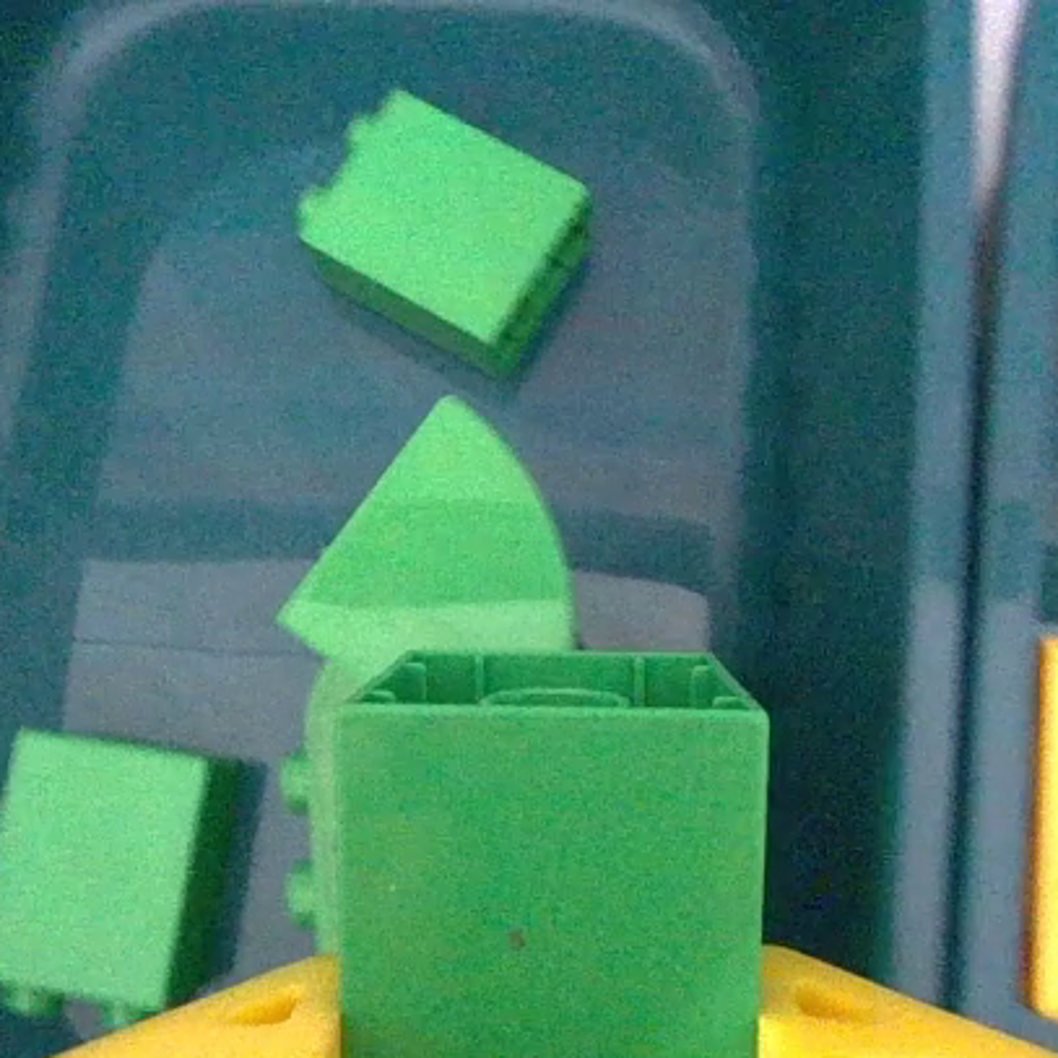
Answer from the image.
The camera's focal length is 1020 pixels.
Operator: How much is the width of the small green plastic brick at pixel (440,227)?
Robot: 4.2 cm
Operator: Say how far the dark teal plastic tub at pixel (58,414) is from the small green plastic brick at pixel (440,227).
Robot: 7.7 cm
